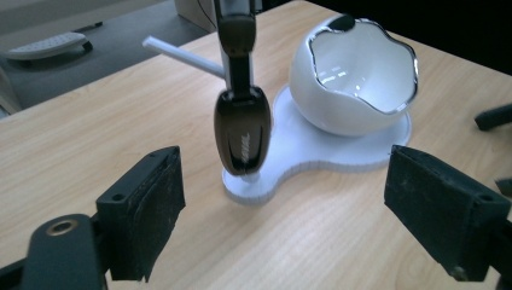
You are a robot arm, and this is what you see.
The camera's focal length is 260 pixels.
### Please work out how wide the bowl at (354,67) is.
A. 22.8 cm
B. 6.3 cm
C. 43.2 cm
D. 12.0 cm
D. 12.0 cm

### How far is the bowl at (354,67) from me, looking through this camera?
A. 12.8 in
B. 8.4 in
A. 12.8 in

